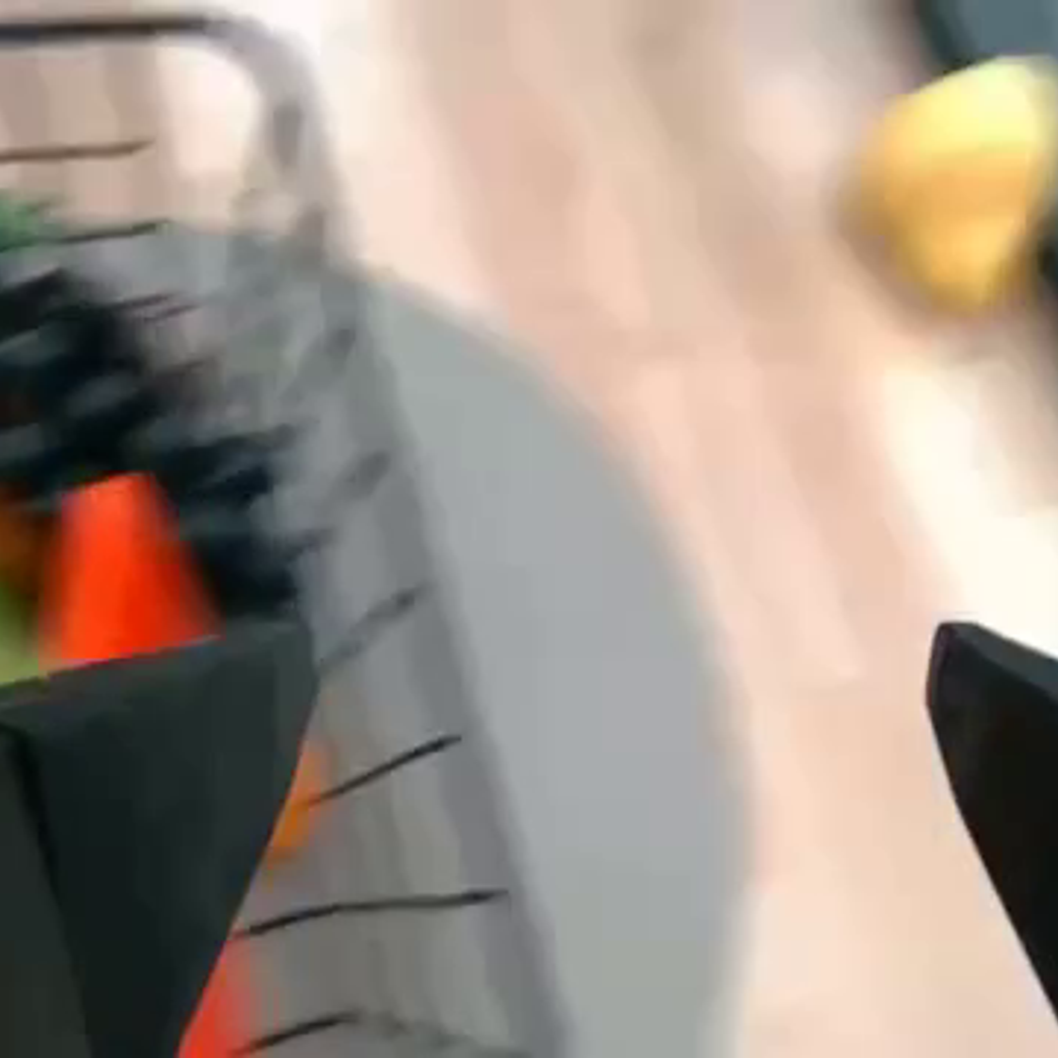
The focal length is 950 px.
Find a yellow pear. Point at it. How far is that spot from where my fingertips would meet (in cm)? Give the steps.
Where the fingertips would meet: at (596, 692), depth ≈ 10.9 cm
Yellow pear: at (974, 142), depth ≈ 35.6 cm
Ahead = object depth - fingertip depth = 35.6 - 10.9 = 24.7 cm
Right of the fingertips ≈ 16.8 cm
Down from the fingertips ≈ -16.6 cm
Total distance = √(ahead² + right² + down²) = √(24.7² + 16.8² + (-16.6)²) = 34.2 cm
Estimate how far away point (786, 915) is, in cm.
30.2
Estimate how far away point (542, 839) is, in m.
0.293
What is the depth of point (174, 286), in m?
0.330
